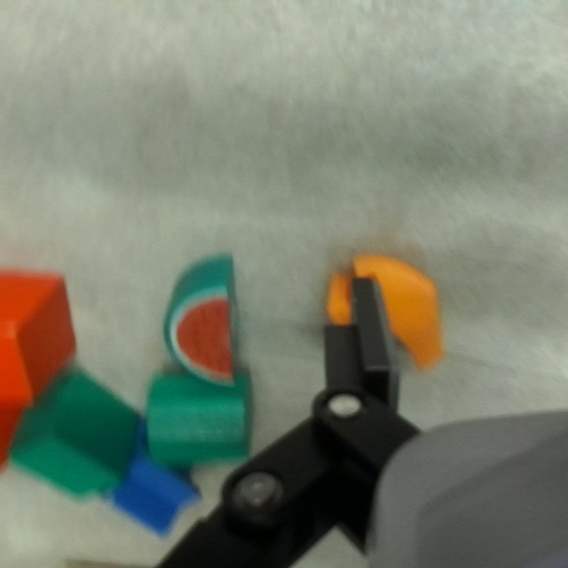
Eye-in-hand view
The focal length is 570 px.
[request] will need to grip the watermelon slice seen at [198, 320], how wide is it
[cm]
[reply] 2.6 centimetres
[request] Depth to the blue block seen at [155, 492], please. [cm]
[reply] 26.8 centimetres
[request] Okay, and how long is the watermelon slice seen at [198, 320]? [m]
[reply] 0.048 metres
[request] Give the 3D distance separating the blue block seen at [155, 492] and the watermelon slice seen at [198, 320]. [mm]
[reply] 103 millimetres
